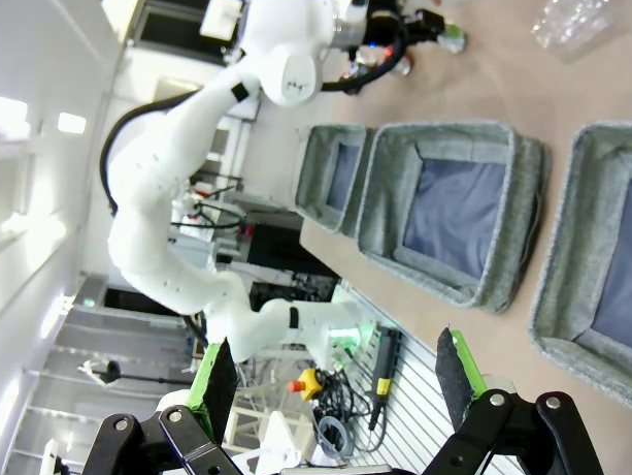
[request] Which one is more in the foreground, pixel x=409, y=118 or pixel x=3, y=161?
[reply] Pixel x=409, y=118.
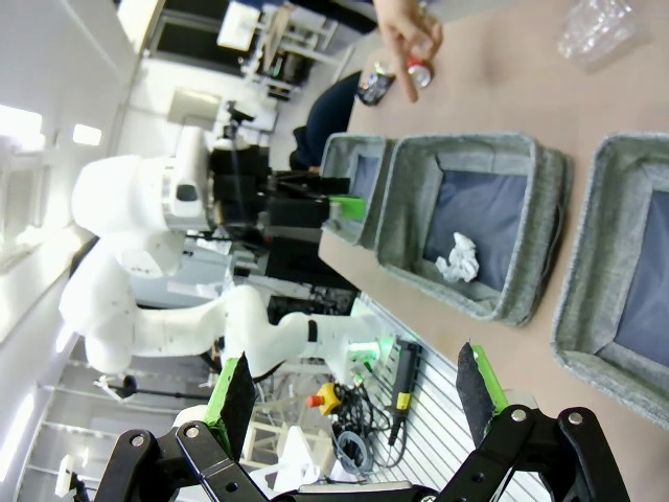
[request] Which one is more in the foreground, pixel x=445, y=319 or pixel x=482, y=411?
[reply] Pixel x=482, y=411.
